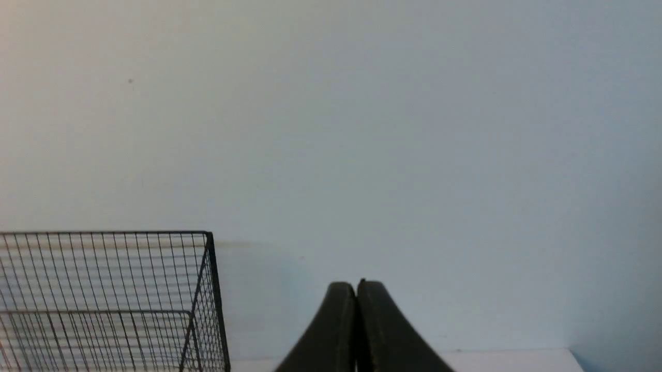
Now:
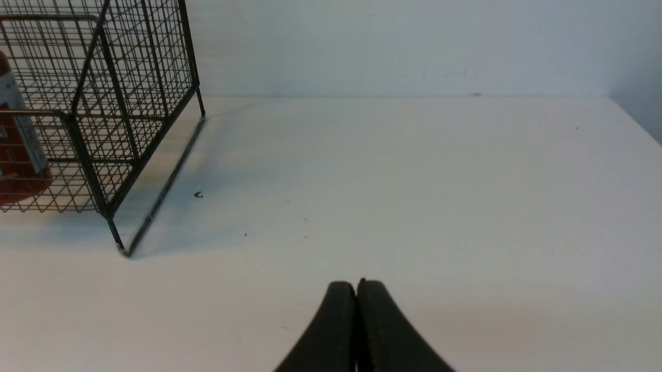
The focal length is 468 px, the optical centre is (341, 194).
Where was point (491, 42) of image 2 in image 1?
[467, 309]
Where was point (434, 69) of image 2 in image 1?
[422, 325]
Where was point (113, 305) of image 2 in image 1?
out of view
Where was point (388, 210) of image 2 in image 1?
out of view
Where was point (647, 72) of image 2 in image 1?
[599, 331]
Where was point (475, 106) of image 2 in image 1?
[457, 358]
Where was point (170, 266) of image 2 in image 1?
out of view
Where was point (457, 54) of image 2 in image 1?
[441, 316]
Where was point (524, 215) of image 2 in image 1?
out of view
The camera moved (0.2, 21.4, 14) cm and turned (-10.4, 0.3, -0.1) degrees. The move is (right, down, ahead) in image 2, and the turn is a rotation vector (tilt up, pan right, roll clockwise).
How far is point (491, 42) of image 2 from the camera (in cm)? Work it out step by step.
In image 1: (467, 309)
Lens distortion: small
Without the rotation = (467, 309) rotated by (10.4, -0.3, 0.1) degrees = (461, 222)
Parallax in y = 222 - 42 = 180 px
Pixels from centre = 222 - 194 = 28 px
Depth = (focal length * move down - pixels from centre * move ahead) / parallax = (468 * 21.4 - 28 * 14) / 180 = (10015.2 - 392) / 180 = 9623.2 / 180 = 53.5 cm
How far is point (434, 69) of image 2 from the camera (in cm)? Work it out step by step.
In image 1: (422, 325)
Lens distortion: small
Without the rotation = (422, 325) rotated by (10.4, -0.3, 0.1) degrees = (417, 237)
Parallax in y = 237 - 69 = 168 px
Pixels from centre = 237 - 194 = 43 px
Depth = (focal length * move down - pixels from centre * move ahead) / parallax = (468 * 21.4 - 43 * 14) / 168 = (10015.2 - 602) / 168 = 9413.2 / 168 = 56.0 cm
